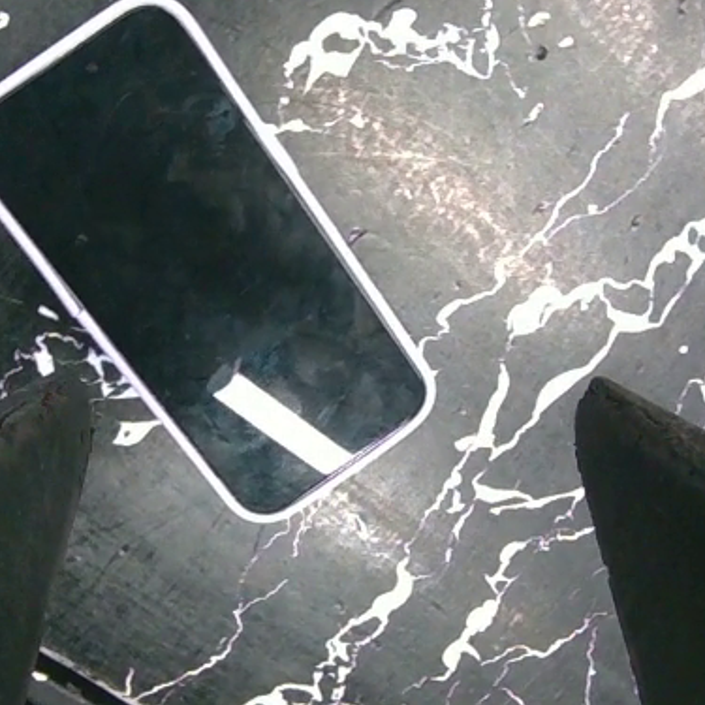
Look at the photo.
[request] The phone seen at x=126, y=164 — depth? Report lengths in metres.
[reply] 0.227m
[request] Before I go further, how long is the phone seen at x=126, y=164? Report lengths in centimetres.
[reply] 15.1cm
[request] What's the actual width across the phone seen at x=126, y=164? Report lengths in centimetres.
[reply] 7.5cm
